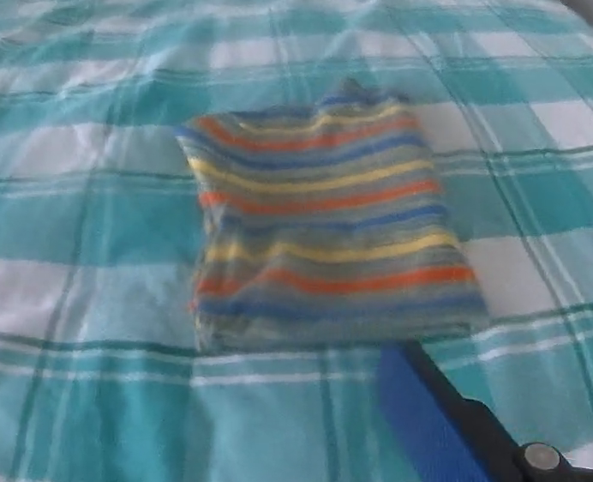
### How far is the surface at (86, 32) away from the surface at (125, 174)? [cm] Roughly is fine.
around 39 centimetres

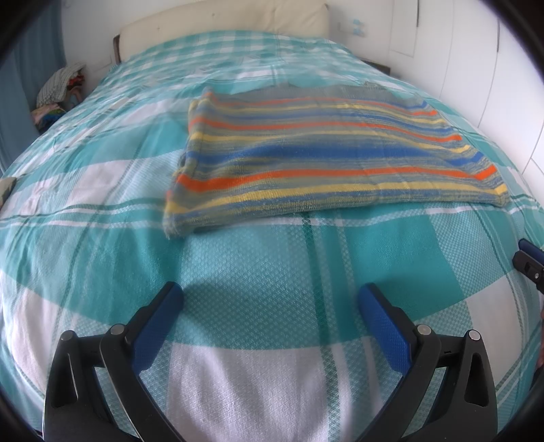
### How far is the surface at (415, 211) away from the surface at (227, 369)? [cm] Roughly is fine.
around 16 centimetres

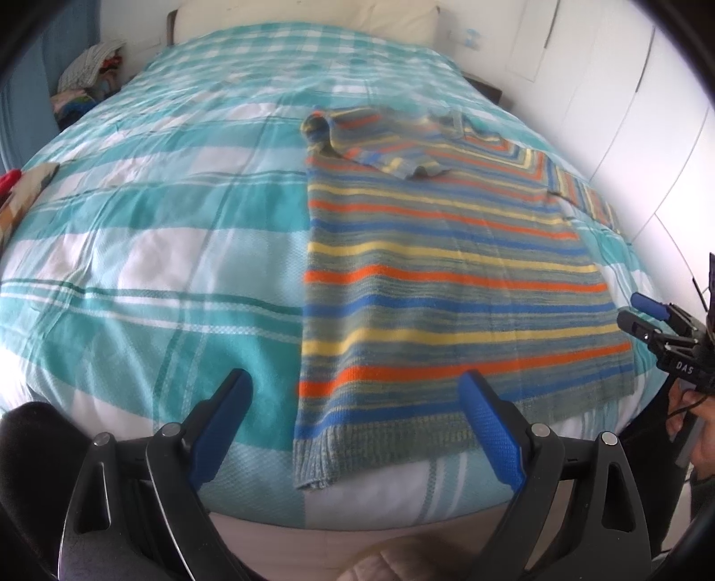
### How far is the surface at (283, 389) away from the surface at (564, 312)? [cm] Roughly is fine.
around 26 centimetres

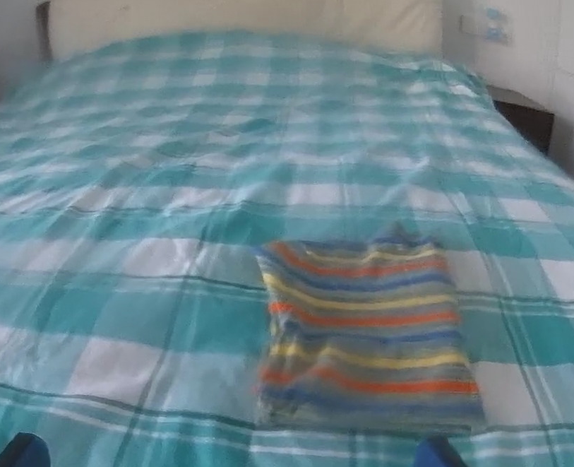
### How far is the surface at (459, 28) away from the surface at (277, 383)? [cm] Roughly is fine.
around 196 centimetres

